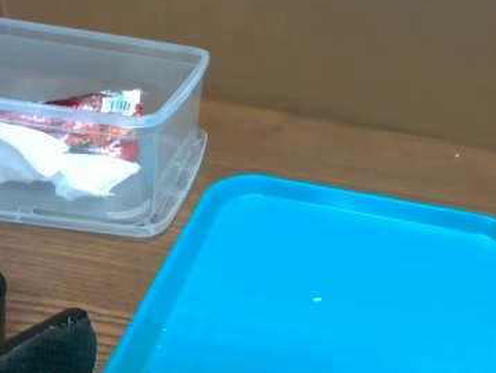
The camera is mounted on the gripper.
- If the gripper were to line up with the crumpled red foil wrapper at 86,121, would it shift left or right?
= left
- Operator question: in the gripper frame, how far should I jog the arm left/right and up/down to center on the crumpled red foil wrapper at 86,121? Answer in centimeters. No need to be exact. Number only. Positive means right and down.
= [-15, 3]
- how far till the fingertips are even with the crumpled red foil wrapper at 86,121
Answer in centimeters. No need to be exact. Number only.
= 22
